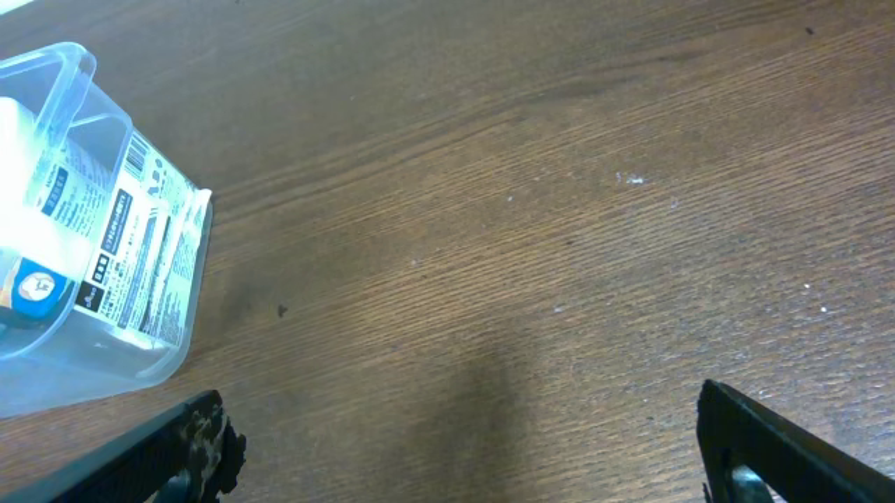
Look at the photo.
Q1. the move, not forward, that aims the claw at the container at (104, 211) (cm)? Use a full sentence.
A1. To center the container on the tool axis, the gripper moves 13.6 cm to the left and 1.0 cm up.

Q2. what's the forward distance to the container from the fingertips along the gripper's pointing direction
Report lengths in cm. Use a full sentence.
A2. Only counting the approach direction, the container is forward of the fingertip plane by 9.7 cm.

